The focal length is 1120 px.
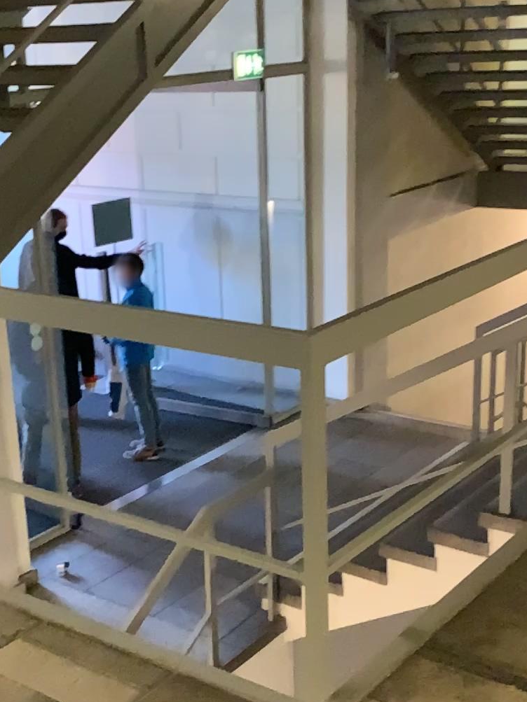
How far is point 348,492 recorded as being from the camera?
2.78 metres

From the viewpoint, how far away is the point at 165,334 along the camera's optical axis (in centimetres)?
256

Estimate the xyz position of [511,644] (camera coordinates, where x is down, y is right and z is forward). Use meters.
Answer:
(0.73, 0.62, 2.80)

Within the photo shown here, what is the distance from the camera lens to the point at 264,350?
241 centimetres

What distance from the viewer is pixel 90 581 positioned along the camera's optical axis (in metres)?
3.16

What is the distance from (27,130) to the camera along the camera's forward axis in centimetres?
440

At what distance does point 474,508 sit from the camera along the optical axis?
3173 millimetres

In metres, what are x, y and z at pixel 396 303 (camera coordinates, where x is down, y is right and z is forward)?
(-0.11, 0.31, 2.66)

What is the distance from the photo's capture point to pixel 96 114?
15.4ft

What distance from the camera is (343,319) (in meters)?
2.50

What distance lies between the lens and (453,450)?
3034 millimetres

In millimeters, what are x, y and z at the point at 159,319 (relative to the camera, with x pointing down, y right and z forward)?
(-74, -243, 2601)
